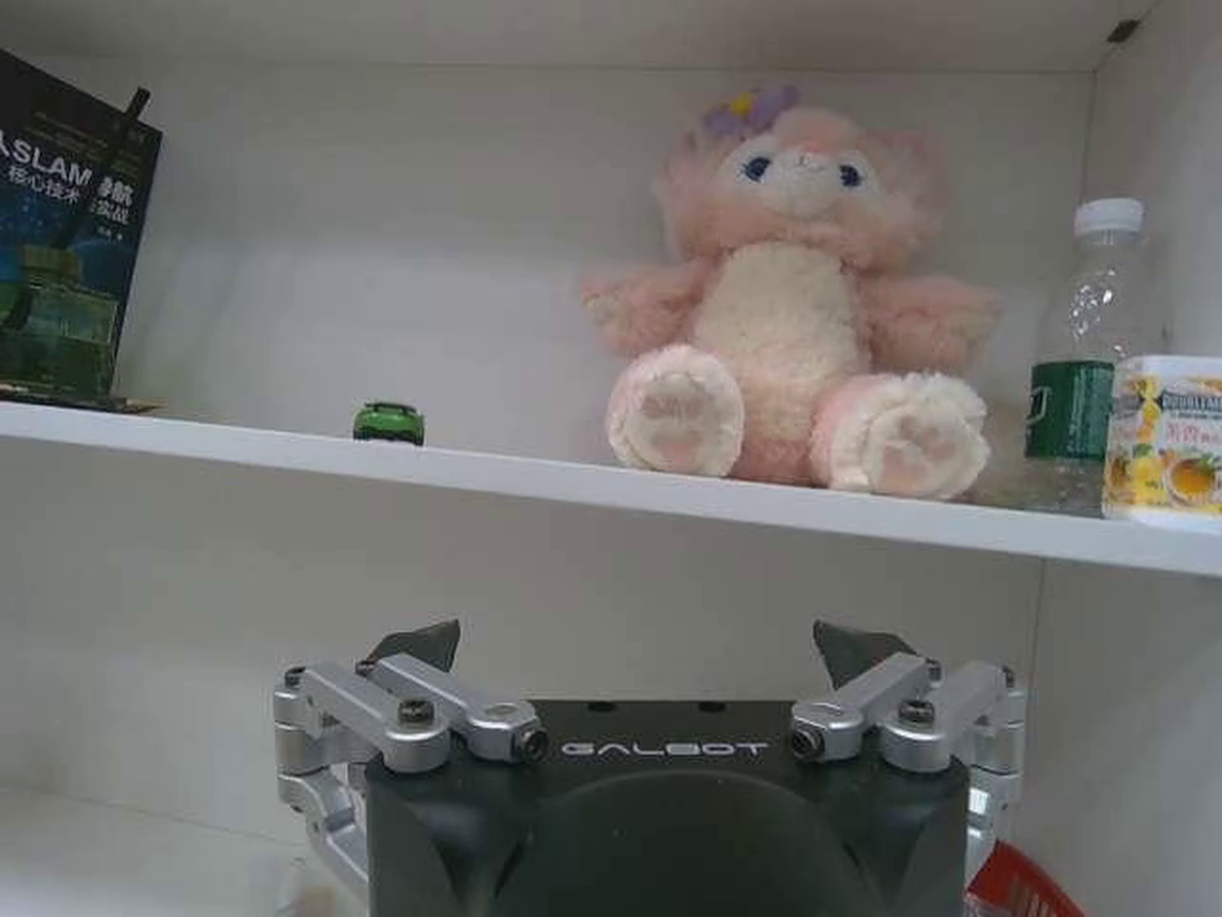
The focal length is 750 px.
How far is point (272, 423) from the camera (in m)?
0.644
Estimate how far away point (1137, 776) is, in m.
0.397
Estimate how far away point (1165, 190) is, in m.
0.429
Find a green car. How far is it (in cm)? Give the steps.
Position in the image: (392, 421)
Endpoints: (356, 418), (423, 425)
Size in the image = sqrt((423 - 356)**2 + (425 - 418)**2) = 67 px
Real size ~ 3.6 cm
Distance = focal length * real size / size in the image = 750 * 3.6 / 67 = 40.3 cm
